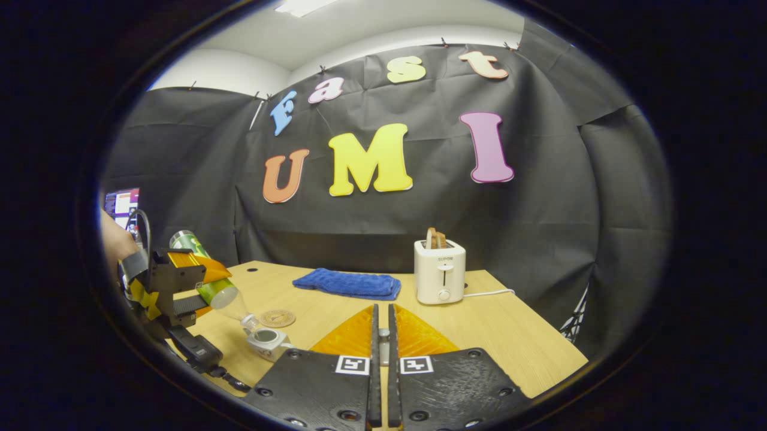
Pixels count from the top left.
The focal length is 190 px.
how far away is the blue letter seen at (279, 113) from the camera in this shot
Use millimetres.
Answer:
Its depth is about 928 millimeters.
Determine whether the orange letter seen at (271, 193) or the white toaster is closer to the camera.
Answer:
It's the white toaster.
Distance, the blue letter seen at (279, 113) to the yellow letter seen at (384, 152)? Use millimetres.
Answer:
~882 millimeters
